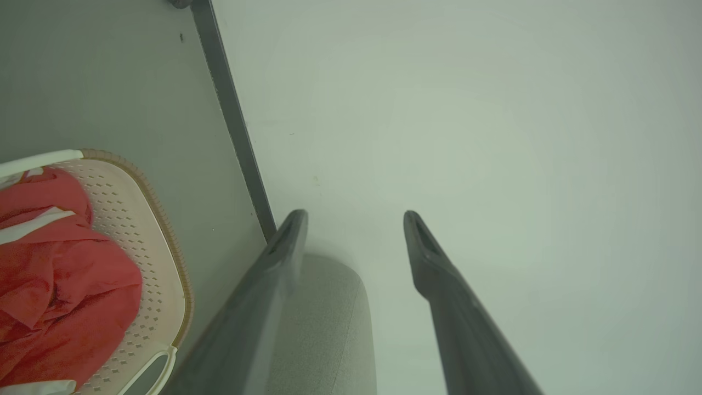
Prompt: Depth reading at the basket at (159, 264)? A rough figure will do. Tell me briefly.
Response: About 354 mm.

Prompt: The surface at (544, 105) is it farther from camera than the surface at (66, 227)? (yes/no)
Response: yes

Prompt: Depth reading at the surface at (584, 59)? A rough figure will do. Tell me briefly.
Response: Looks like 411 mm.

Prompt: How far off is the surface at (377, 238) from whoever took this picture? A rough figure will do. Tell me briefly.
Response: 724 mm.

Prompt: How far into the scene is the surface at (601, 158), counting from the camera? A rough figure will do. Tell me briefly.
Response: Approximately 469 mm.

